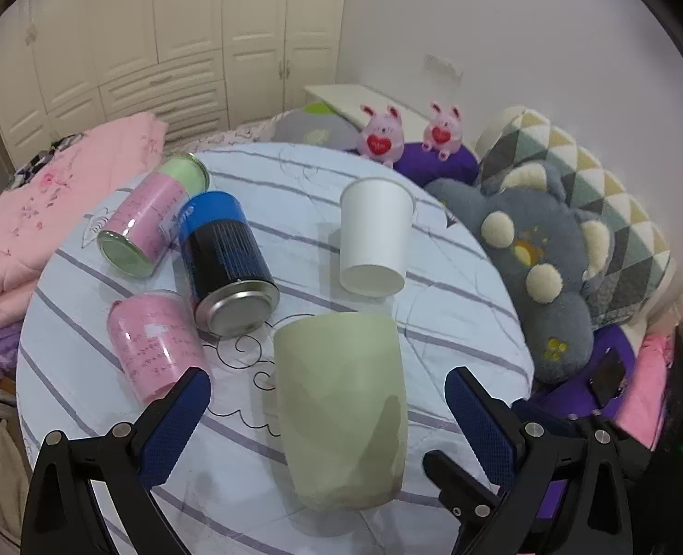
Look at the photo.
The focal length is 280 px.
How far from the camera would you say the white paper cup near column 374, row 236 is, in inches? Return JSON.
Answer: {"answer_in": 8.5}
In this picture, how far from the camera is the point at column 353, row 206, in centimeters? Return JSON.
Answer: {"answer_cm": 23.4}
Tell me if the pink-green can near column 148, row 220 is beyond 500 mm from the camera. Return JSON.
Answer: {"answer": false}
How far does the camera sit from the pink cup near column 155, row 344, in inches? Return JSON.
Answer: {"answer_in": 5.5}
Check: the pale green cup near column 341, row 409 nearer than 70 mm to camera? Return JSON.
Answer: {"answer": false}
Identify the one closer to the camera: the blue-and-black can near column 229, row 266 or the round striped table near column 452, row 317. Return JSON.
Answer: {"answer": "blue-and-black can"}
